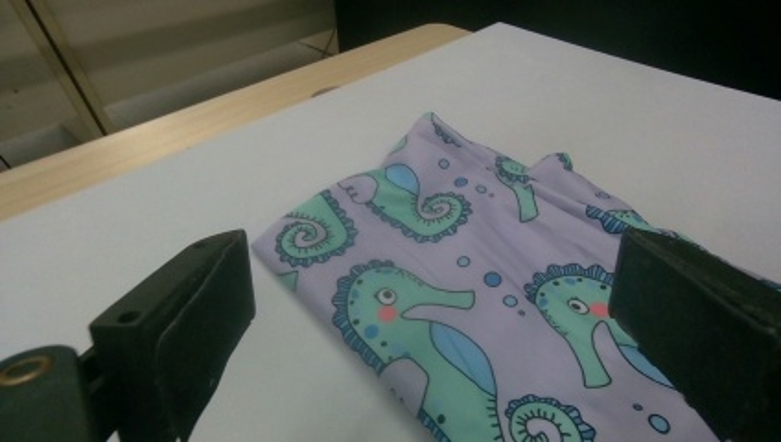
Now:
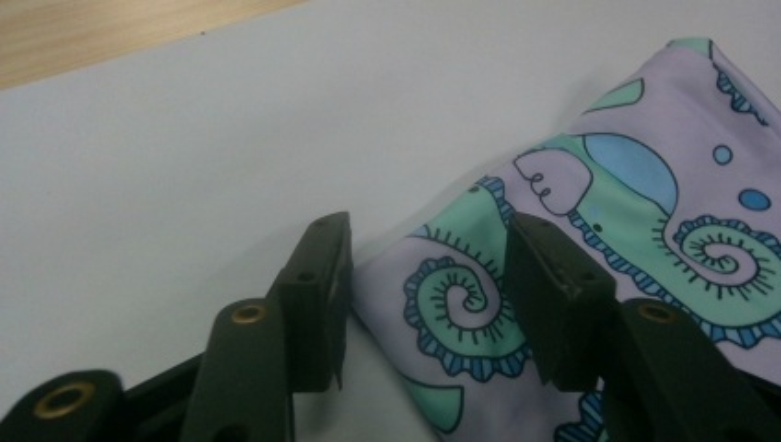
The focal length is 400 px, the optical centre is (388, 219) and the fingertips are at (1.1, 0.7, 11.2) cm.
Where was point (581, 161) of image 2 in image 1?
[373, 178]
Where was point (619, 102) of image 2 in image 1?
[398, 148]
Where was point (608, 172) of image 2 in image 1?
[390, 181]
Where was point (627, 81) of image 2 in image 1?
[403, 138]
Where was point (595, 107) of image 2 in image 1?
[390, 152]
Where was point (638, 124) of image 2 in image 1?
[404, 156]
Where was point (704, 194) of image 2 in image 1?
[436, 183]
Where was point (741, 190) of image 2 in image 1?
[456, 178]
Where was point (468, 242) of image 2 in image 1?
[309, 214]
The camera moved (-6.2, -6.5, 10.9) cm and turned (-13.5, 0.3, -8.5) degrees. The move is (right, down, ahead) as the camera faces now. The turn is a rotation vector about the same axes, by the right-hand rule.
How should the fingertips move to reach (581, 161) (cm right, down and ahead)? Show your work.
Same point in image 1: (373, 178)
Lens distortion: small
Corrected for the turn = (373, 178) rotated by (13.5, -0.3, 8.5) degrees = (384, 77)
Shift in x = 384 - 581 = -197 px
Pixels from centre = 384 - 388 = -4 px
Depth = (focal length * move right - pixels from centre * move ahead) / shift = (400 * (-6.2) - (-4) * 10.9) / (-197) = (-2480 - (-43.6)) / (-197) = -2436.4 / (-197) = 12.4 cm
Right of the camera = (x - centre x) * depth / focal length = (581 - 388) * 12.4 / 400 = 6.0 cm
Down from the camera = (y - centre y) * depth / focal length = (161 - 219) * 12.4 / 400 = -1.8 cm
From the fingertips = (right, down, depth) - fingertips = (6.0, -1.8, 12.4) - (1.1, 0.7, 11.2) = (4.9, -2.5, 1.2) cm
Between the fingers? no
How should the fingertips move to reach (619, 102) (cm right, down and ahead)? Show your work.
Same point in image 1: (398, 148)
Lens distortion: small
Corrected for the turn = (398, 148) rotated by (13.5, -0.3, 8.5) degrees = (415, 47)
Shift in x = 415 - 619 = -204 px
Pixels from centre = 415 - 388 = 27 px
Depth = (focal length * move right - pixels from centre * move ahead) / shift = (400 * (-6.2) - 27 * 10.9) / (-204) = (-2480 - 294.3) / (-204) = -2774.3 / (-204) = 13.6 cm
Right of the camera = (x - centre x) * depth / focal length = (619 - 388) * 13.6 / 400 = 7.9 cm
Down from the camera = (y - centre y) * depth / focal length = (102 - 219) * 13.6 / 400 = -4.0 cm
From the fingertips = (right, down, depth) - fingertips = (7.9, -4.0, 13.6) - (1.1, 0.7, 11.2) = (6.8, -4.7, 2.4) cm
Between the fingers? no
